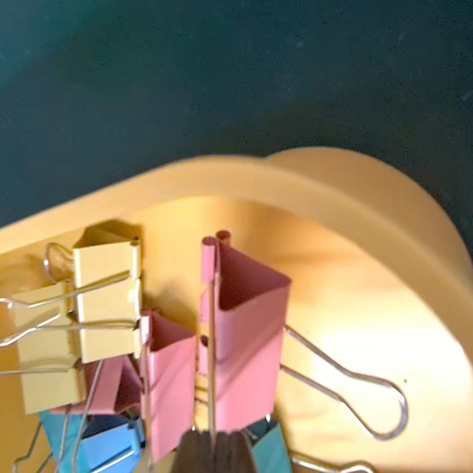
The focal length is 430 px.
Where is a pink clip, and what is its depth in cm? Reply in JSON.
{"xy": [253, 289], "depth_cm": 12.3}
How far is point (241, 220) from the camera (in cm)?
14.9
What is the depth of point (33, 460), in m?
0.220
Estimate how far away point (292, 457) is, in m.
0.168
